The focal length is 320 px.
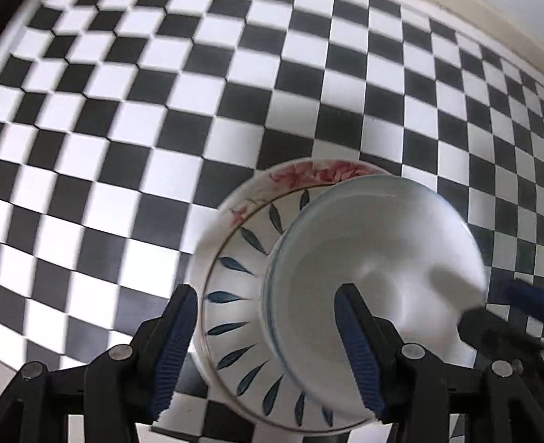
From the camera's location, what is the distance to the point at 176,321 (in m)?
0.093

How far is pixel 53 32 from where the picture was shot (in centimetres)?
24.3

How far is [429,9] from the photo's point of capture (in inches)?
12.41

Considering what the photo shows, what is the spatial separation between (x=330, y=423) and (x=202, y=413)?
0.335 ft

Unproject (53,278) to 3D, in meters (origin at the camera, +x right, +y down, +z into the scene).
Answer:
(-0.182, 0.050, 0.217)

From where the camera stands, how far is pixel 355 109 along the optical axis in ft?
0.898

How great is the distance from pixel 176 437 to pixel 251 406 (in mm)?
94

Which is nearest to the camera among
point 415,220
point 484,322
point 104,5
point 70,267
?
point 484,322

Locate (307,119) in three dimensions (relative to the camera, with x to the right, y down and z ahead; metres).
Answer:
(0.031, -0.088, 0.266)

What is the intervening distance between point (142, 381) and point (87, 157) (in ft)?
0.750

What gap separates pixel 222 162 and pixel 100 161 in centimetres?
10.6

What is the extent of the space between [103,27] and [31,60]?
9.0 centimetres

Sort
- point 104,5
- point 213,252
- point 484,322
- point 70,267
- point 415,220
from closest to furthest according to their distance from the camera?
point 484,322 < point 415,220 < point 213,252 < point 70,267 < point 104,5

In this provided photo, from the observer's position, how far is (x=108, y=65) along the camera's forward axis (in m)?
0.248

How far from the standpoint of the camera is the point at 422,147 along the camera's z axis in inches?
10.96

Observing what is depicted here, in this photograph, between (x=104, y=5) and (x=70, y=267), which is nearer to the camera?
(x=70, y=267)

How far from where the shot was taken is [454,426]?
244mm

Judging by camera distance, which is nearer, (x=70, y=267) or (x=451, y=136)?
(x=70, y=267)

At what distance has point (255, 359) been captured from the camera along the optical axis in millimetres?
208

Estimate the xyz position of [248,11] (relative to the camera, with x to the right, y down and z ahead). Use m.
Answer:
(-0.023, -0.216, 0.275)

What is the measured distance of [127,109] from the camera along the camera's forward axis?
0.245m

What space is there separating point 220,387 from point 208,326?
0.139ft

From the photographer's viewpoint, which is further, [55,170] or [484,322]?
[55,170]
